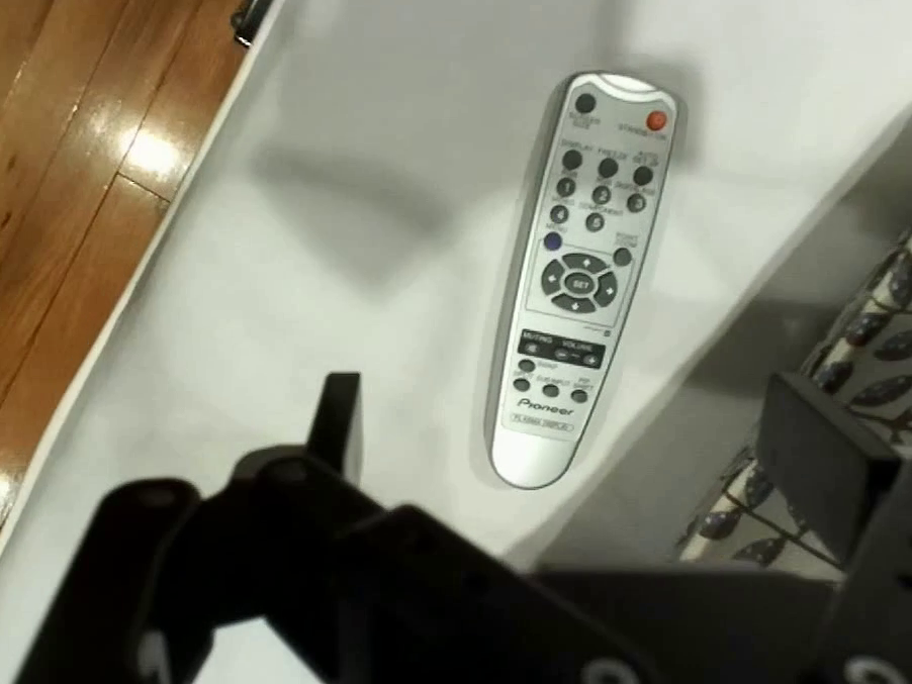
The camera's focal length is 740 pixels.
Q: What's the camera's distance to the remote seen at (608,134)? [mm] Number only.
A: 291
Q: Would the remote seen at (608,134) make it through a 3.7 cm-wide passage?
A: No.
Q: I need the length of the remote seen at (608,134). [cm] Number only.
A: 17.4
